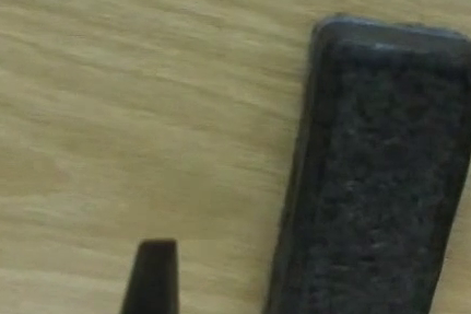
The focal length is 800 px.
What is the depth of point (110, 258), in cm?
28.1
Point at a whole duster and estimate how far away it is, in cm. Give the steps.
Location: (369, 222)
Edges: (284, 204), (449, 234)
Size in pixels = sqrt((449 - 284)^2 + (234 - 204)^2) = 168 px
Physical size ≈ 5.2 cm
Distance from the camera = focal length * physical size / size in pixels = 800 * 5.2 / 168 = 24.8 cm
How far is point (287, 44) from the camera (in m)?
0.250
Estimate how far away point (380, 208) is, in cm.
24.4
